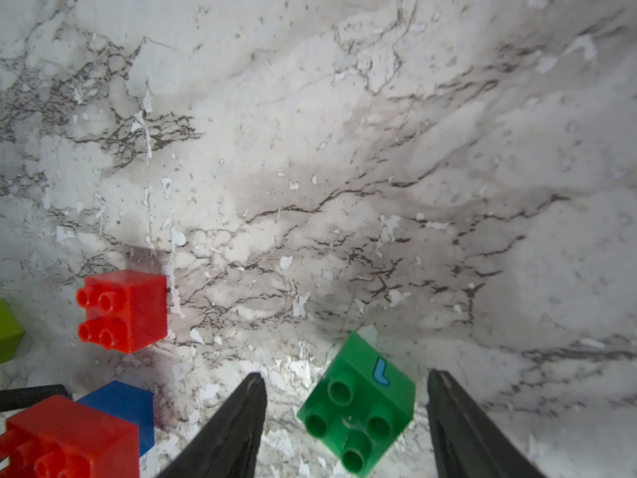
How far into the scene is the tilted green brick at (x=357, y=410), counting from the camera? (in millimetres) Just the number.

86

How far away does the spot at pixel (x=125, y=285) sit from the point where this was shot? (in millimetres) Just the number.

135

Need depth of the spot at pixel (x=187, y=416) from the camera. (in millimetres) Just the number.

152

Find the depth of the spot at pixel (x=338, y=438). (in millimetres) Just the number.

89

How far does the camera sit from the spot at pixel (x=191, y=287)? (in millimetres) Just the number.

144

